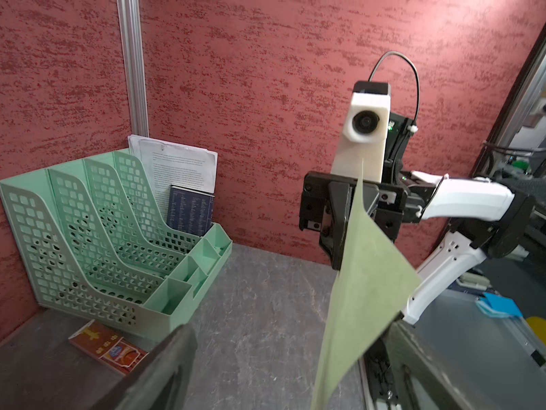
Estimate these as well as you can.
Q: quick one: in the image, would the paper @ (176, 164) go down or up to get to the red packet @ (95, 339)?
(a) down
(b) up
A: (a) down
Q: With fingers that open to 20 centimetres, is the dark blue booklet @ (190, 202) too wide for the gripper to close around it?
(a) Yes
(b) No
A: (b) No
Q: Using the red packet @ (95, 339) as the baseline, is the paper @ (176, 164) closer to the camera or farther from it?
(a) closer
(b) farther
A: (b) farther
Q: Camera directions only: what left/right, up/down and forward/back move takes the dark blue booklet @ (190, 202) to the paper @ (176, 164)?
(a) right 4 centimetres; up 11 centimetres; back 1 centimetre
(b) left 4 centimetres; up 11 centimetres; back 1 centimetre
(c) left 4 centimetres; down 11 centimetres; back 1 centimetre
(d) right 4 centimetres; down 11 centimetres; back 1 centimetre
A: (b) left 4 centimetres; up 11 centimetres; back 1 centimetre
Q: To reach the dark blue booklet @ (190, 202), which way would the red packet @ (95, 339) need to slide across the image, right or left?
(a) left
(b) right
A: (b) right
